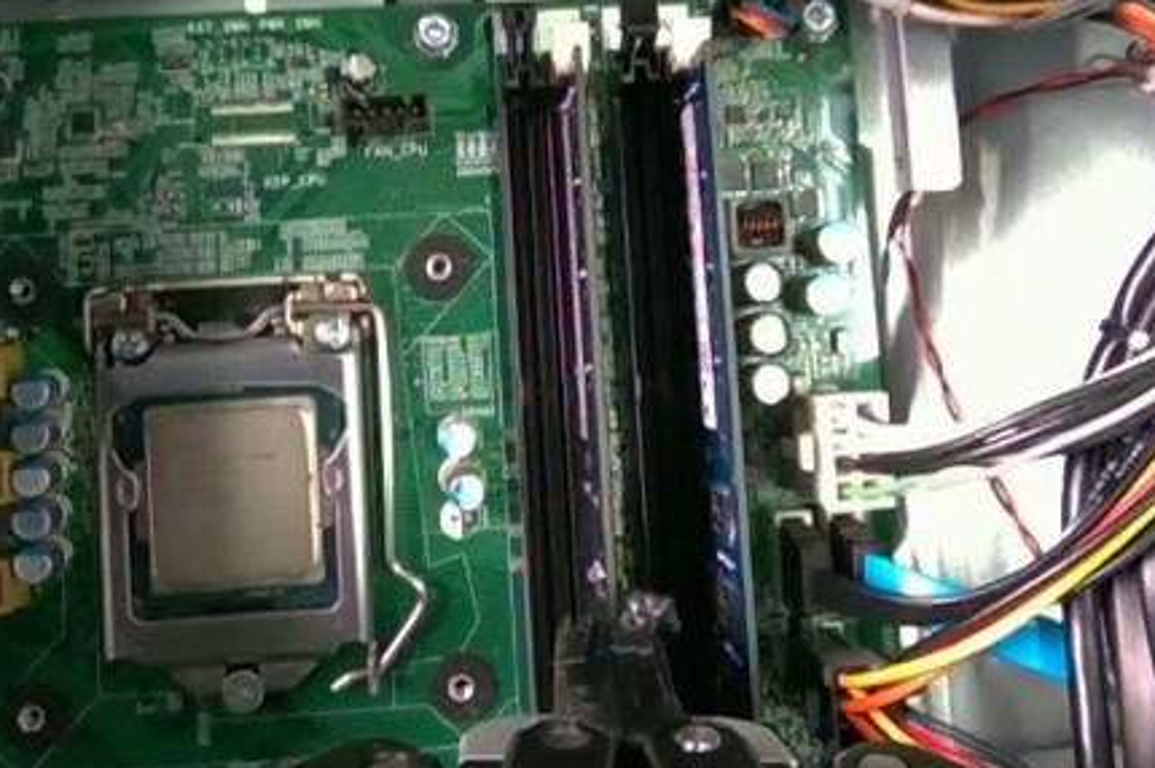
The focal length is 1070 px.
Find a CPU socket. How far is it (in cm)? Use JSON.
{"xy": [243, 409], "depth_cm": 18.7}
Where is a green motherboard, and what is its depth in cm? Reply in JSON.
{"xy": [124, 476], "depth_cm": 18.5}
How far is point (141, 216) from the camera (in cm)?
19.4
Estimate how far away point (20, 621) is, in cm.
18.7
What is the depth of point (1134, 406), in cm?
14.8
